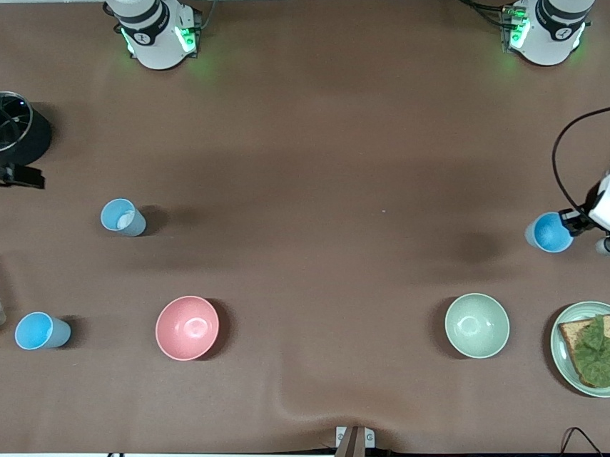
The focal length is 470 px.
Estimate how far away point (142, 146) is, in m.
1.201
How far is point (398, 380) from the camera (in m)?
0.993
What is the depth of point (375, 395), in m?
0.980
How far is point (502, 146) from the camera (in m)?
1.175
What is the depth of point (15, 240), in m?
1.118
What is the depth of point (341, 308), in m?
1.048
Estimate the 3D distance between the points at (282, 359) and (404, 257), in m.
0.354
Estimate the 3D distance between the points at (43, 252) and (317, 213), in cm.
65.3
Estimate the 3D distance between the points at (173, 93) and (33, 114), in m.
0.351
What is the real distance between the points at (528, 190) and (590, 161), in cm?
18.1
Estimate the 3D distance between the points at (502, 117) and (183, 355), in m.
0.948
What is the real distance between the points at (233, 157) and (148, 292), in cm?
37.9
